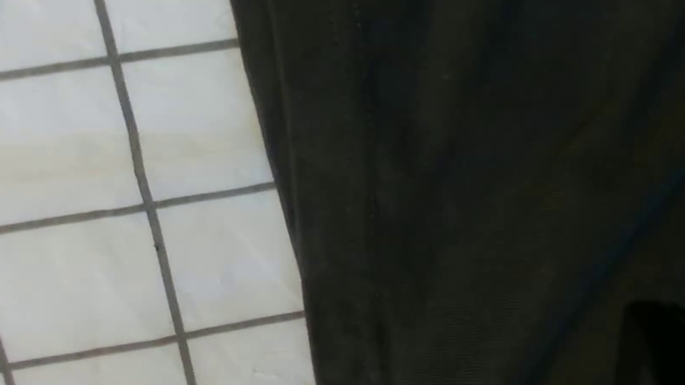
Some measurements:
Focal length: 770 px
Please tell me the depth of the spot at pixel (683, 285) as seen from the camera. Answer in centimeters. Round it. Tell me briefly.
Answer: 22 centimetres.
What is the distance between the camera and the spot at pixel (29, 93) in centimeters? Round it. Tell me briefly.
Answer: Approximately 20 centimetres.
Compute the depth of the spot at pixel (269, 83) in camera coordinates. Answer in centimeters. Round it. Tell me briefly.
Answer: About 20 centimetres.
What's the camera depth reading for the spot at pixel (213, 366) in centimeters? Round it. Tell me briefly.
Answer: It's 22 centimetres away.
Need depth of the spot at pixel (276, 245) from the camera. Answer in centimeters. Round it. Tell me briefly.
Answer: I'd estimate 21 centimetres.
